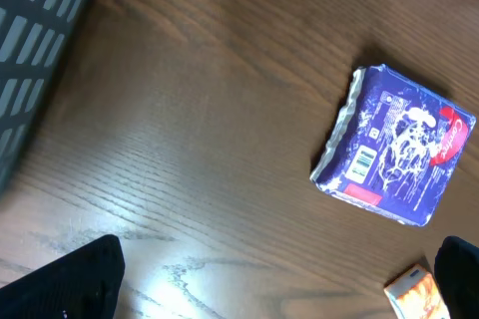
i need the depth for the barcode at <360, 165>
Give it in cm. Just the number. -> 29.6
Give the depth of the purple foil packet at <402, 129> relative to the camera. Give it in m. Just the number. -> 0.300
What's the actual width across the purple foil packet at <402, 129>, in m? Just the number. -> 0.124
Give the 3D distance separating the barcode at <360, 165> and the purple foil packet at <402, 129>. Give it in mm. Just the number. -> 52
